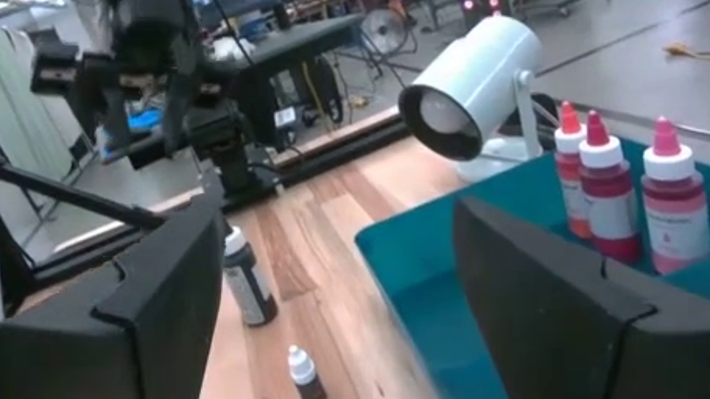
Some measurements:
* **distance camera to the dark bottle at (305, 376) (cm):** 35.9
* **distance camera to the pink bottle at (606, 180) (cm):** 37.3
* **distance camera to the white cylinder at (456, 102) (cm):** 51.6
